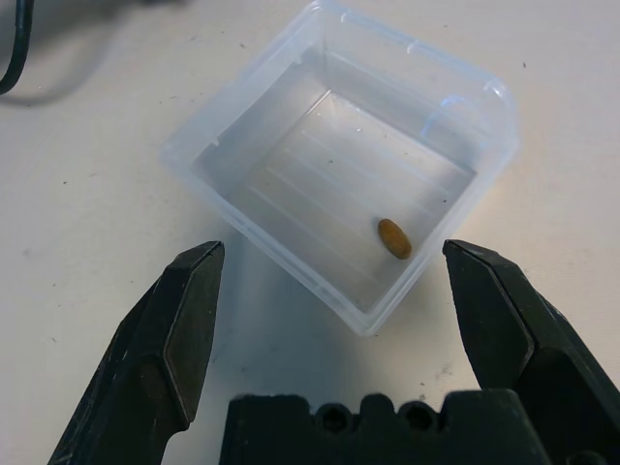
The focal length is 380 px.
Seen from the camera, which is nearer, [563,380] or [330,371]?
[563,380]

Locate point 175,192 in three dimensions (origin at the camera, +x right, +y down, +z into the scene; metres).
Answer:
(-0.071, -0.022, 0.210)

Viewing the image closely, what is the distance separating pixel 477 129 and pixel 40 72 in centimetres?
30.7

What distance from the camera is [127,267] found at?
19.6 centimetres

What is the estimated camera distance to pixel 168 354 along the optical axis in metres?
0.079

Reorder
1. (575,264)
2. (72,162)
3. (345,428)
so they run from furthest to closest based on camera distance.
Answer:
(72,162) > (575,264) > (345,428)

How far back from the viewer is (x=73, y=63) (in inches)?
10.95

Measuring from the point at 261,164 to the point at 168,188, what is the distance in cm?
5.4

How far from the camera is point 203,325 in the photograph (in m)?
0.104

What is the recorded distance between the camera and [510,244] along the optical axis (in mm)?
165

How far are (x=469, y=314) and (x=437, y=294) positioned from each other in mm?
56

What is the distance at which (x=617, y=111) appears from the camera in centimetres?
17.9

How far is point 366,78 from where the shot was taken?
0.208 metres

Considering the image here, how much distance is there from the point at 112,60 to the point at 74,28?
0.063 meters

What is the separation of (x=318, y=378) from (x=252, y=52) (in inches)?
7.86

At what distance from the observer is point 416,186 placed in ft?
0.606

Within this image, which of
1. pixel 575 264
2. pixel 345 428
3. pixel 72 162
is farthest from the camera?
pixel 72 162

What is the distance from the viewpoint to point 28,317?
0.195 m

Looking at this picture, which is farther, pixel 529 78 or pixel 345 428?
pixel 529 78

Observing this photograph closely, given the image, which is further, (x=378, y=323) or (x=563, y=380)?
(x=378, y=323)

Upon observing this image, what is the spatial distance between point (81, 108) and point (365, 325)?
23.5 centimetres

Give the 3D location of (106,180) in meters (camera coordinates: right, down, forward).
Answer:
(-0.117, -0.030, 0.224)

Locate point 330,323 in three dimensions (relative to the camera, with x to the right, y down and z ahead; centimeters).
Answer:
(1.2, 4.0, 16.6)
